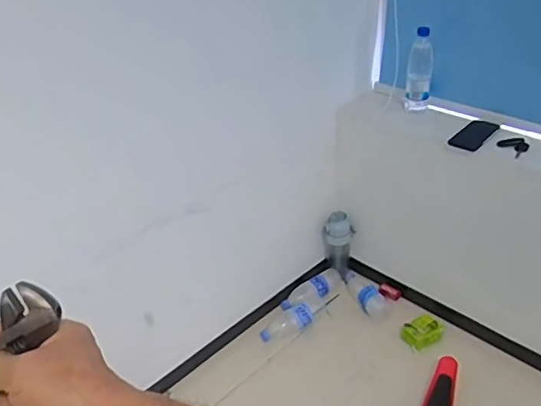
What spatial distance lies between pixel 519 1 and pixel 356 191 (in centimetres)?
73.1

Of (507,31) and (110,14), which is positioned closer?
(507,31)

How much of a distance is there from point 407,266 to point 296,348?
0.416 meters

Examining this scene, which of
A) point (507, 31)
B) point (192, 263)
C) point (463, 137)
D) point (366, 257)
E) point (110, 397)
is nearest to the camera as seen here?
point (110, 397)

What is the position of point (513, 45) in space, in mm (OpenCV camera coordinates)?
(546, -355, 1207)

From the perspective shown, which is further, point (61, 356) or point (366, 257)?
point (366, 257)

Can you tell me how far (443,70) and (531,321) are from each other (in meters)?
0.747

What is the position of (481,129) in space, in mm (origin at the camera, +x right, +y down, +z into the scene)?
(522, -182, 1334)

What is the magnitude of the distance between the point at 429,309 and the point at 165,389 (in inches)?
31.59

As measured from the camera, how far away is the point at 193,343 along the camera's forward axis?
1.415 m

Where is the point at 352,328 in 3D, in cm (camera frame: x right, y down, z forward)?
(23.4, 35.7, 157.0)

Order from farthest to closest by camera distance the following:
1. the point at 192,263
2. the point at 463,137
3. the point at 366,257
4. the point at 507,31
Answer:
the point at 366,257, the point at 192,263, the point at 463,137, the point at 507,31

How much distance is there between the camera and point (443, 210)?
1461mm

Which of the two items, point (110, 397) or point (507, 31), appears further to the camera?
point (507, 31)

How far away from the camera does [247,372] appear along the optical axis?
1.585 m

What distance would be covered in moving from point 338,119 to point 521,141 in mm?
505

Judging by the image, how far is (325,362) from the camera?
5.106ft

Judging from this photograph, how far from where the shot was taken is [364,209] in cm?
164.1

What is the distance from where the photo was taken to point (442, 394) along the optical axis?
1339 millimetres

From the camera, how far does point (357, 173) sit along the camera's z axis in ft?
5.201

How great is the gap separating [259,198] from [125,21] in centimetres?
57.4

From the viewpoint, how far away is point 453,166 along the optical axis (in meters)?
1.338

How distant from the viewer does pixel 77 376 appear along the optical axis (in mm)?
382
